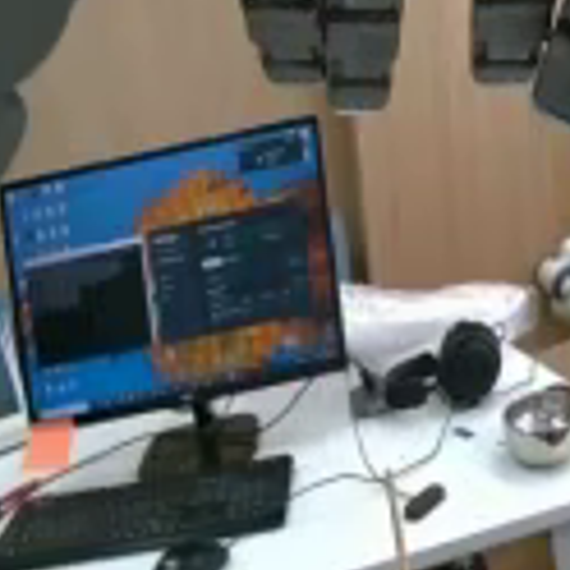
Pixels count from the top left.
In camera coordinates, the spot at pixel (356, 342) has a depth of 113 centimeters.
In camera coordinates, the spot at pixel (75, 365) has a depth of 109 centimeters.
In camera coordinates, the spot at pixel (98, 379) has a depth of 109 centimeters.
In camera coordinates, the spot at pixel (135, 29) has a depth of 265 centimeters.
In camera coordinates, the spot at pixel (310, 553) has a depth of 78 centimeters.
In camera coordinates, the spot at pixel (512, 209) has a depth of 263 centimeters.
